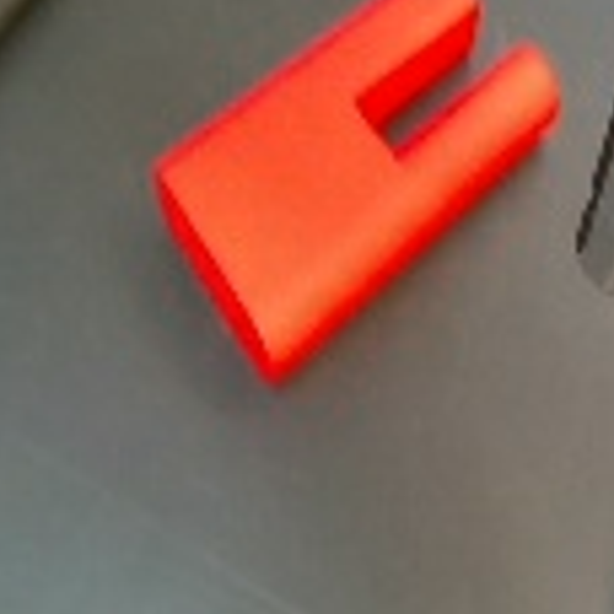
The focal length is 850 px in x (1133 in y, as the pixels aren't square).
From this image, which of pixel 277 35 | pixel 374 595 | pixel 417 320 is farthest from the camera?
pixel 277 35

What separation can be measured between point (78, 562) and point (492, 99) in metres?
0.135

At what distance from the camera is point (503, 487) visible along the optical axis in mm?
203

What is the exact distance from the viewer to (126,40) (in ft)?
0.847

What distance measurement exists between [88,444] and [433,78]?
12.2 cm

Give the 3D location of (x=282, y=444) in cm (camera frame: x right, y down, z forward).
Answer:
(-0.6, 2.4, 20.8)

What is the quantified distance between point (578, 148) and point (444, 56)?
45 millimetres

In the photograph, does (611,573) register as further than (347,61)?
No

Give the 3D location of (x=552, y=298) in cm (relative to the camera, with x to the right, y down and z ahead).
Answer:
(6.5, -0.2, 22.3)

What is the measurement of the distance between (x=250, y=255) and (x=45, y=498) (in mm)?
63

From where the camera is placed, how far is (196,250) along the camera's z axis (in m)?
0.215

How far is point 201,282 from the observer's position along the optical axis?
0.737ft

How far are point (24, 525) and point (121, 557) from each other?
23 millimetres

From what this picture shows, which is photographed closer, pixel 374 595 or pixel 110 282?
pixel 374 595

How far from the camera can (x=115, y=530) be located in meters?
0.200

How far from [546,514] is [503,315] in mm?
41

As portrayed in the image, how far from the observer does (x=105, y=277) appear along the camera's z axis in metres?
0.226

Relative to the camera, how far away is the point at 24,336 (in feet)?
0.719

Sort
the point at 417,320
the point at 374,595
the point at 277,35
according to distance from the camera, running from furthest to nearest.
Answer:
the point at 277,35 → the point at 417,320 → the point at 374,595

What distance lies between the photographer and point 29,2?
265 mm

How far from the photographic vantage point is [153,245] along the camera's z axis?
0.230 m

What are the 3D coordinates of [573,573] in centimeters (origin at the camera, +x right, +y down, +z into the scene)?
(6.1, 4.6, 19.5)

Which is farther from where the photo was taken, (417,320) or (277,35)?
(277,35)
